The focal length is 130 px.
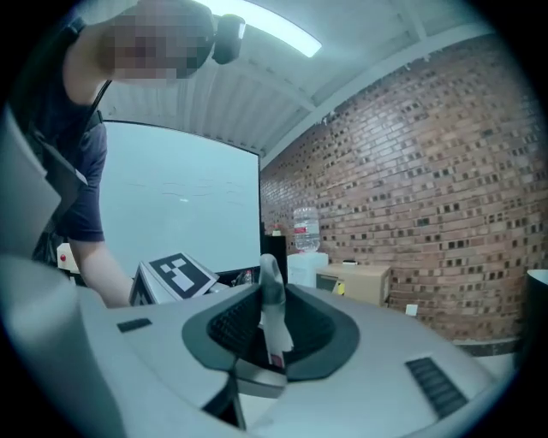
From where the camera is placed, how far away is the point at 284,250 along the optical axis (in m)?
1.799

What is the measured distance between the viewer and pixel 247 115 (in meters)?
1.693

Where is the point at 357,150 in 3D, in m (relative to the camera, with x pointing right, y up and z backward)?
(0.793, 0.617, -1.004)

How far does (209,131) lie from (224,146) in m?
1.691

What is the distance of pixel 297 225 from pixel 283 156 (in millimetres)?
1308

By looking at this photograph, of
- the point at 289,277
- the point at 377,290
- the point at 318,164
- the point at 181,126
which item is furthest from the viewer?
the point at 181,126

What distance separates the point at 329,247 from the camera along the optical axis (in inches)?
49.14

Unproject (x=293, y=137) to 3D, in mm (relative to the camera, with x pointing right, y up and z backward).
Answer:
(316, 1229, -1796)

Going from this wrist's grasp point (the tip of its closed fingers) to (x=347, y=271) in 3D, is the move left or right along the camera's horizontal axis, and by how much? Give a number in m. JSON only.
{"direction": "right", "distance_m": 0.530}

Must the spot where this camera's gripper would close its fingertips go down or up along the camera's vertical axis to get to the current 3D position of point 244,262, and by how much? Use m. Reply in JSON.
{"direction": "down", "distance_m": 0.240}

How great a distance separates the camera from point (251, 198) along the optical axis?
0.903 metres

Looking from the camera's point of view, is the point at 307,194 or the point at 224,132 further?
the point at 224,132

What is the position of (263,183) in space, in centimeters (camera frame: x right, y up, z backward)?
(-18.9, 66.7, -252.9)

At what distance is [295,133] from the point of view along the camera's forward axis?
5.724ft

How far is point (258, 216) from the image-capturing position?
916mm

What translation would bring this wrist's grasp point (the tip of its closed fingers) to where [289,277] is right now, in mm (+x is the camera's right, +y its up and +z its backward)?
(173, -538, -1071)

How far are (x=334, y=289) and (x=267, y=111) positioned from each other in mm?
2364

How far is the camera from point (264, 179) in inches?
99.20

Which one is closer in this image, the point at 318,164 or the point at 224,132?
the point at 318,164

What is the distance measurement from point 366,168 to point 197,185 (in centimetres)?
131.0

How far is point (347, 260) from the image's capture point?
1.034 meters

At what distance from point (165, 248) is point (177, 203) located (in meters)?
0.244

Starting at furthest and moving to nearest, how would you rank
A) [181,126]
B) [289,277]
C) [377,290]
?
[181,126], [289,277], [377,290]

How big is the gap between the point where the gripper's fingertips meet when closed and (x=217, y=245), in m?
0.685

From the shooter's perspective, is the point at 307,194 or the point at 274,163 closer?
the point at 307,194

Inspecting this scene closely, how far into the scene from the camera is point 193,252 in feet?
2.009

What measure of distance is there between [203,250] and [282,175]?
1.682m
